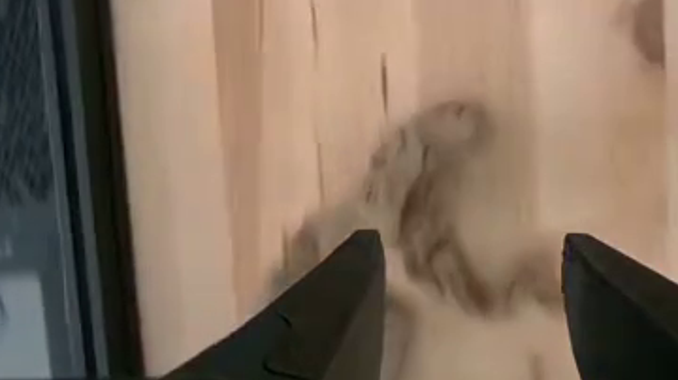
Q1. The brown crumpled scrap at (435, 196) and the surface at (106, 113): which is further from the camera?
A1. The surface at (106, 113).

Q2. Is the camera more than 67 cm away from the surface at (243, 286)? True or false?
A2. False.

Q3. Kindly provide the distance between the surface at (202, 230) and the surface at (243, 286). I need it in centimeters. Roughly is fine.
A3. 3 cm.

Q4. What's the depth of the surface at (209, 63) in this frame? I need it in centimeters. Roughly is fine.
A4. 26 cm.

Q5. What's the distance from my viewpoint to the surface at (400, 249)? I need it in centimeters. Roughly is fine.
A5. 24 cm.

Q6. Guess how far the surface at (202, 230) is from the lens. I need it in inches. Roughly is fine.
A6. 11 in.

